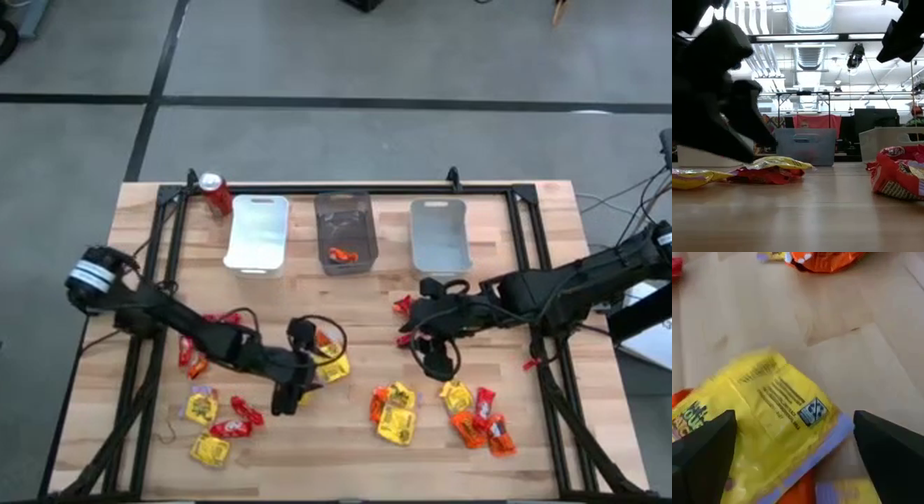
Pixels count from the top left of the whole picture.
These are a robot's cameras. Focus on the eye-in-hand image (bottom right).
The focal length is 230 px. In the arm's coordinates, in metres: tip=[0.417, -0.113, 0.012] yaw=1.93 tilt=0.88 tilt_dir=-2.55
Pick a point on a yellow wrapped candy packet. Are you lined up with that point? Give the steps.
Yellow wrapped candy packet: at (763, 413)
Where the gripper would land, going straight down: (796, 419)
Error right in the picture ~ -0.015 m
Error up in the picture ~ 0.001 m
Picture right, in the arm's axes = (cos(yaw), sin(yaw)) = (cos(1.93), sin(1.93)) = (-0.352, 0.936)
Picture up, in the arm's axes = (-sin(yaw), cos(yaw)) = (-0.936, -0.352)
Move = error right * picture right + error up * picture up = -0.015 * (-0.352, 0.936) + 0.001 * (-0.936, -0.352) = (0.004, -0.014) m
Goal = tip + move = (0.417, -0.113) + (0.004, -0.014) = (0.421, -0.127) m
Distance to move = sqrt(0.004**2 + (-0.014)**2) = 0.015 m
Lined up (within 0.02 m)? 0.015 < 0.02, so yes
